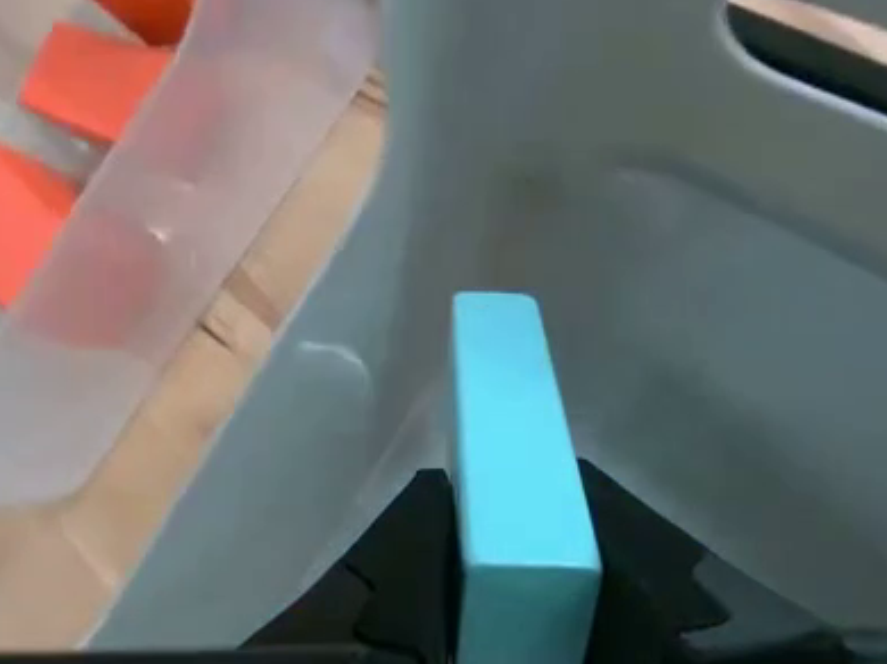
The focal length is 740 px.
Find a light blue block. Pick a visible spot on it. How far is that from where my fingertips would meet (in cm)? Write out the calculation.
Where the fingertips would meet: at (502, 496), depth ~ 10.9 cm
Light blue block: at (524, 526), depth ~ 7.8 cm
Forward = object depth - fingertip depth = 7.8 - 10.9 = -3.1 cm
Right of the fingertips ~ -0.1 cm
Down from the fingertips ~ -0.2 cm
Total distance = sqrt(forward**2 + right**2 + down**2) = sqrt((-3.1)**2 + (-0.1)**2 + (-0.2)**2) = 3.1 cm
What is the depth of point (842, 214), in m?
0.133
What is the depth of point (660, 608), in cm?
6.4
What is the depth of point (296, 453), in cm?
15.3
